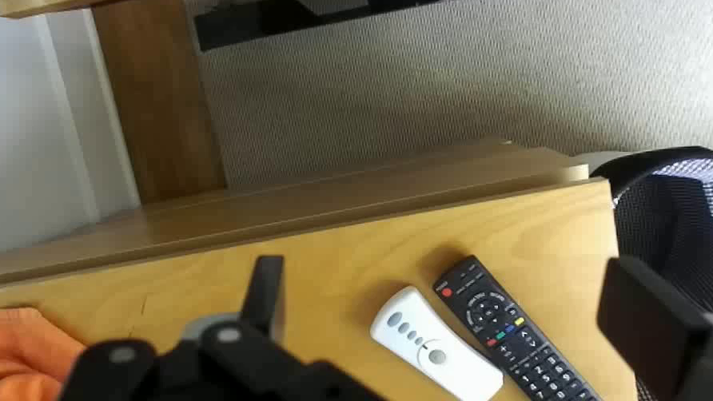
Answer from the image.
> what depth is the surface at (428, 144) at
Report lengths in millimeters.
1269 mm.
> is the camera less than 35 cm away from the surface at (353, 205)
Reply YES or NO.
NO.
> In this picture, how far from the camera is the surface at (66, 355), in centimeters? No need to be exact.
59 cm.
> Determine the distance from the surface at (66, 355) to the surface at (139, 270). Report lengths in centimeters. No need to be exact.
12 cm.
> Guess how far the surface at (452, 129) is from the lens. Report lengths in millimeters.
1259 mm.
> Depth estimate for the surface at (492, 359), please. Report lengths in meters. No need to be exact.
0.54 m.
